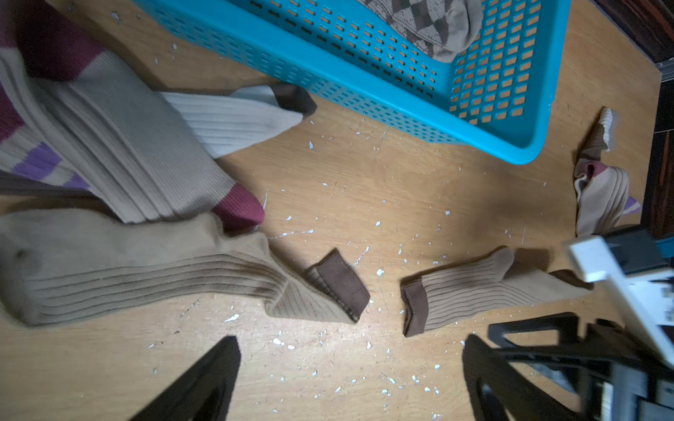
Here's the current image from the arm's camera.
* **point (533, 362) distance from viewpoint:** 21 cm.
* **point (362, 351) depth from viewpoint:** 27 cm.
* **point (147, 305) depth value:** 19 cm.
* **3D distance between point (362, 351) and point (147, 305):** 21 cm.
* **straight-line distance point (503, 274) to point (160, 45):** 48 cm.
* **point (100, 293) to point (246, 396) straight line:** 15 cm.
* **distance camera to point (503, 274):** 36 cm.
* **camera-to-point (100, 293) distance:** 18 cm.
